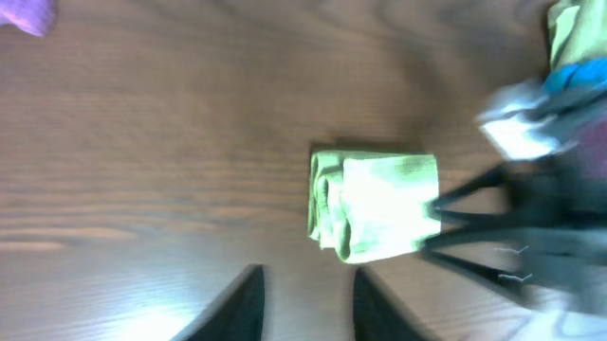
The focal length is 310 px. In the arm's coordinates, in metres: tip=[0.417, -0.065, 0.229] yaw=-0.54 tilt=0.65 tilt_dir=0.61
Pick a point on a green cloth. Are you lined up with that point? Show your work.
Green cloth: at (374, 188)
Spot straight below the gripper: (236, 230)
Gap right in the image: about 0.140 m
Gap up in the image: about 0.045 m
Image right, in the arm's axes = (cos(yaw), sin(yaw)) = (cos(-0.54), sin(-0.54)) = (0.858, -0.514)
Image up, in the arm's axes = (-sin(yaw), cos(yaw)) = (0.514, 0.858)
Move = gap right * image right + gap up * image up = 0.140 * (0.858, -0.514) + 0.045 * (0.514, 0.858) = (0.143, -0.033) m
Goal = tip + move = (0.417, -0.065) + (0.143, -0.033) = (0.560, -0.098) m
Length of the move = sqrt(0.143^2 + (-0.033)^2) = 0.147 m
Lined up (within 0.02 m)? 0.147 >= 0.02, so no
